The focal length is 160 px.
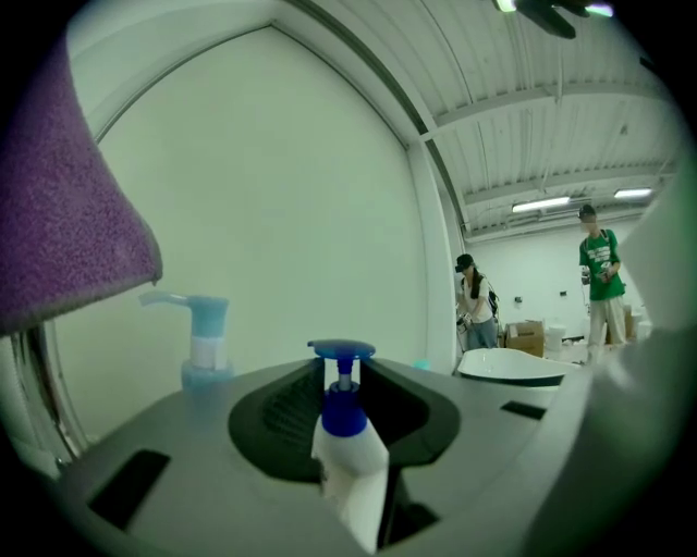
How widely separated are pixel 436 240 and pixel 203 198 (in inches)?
50.94

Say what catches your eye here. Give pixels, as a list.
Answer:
- white pump bottle [352, 462]
- light blue pump dispenser [203, 337]

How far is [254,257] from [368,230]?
1.503ft

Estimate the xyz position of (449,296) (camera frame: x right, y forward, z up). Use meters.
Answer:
(0.707, 1.026, -0.123)

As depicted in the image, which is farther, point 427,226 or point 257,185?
point 427,226

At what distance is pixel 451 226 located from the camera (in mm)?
1779

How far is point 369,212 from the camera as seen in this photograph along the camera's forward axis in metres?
0.667

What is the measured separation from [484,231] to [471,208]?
92.1 cm

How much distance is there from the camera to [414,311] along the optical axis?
0.901 metres

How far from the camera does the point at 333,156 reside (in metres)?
0.535

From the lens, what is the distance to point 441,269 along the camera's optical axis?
3.534 feet

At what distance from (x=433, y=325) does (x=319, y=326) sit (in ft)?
3.103

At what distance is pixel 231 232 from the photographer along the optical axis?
0.921 ft

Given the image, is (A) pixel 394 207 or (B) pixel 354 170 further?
(A) pixel 394 207

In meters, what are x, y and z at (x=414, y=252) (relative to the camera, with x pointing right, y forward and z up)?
(0.429, 0.994, 0.164)

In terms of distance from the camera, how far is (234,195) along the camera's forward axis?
11.22 inches

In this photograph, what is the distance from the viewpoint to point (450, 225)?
1.784m

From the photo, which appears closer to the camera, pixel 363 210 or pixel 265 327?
pixel 265 327
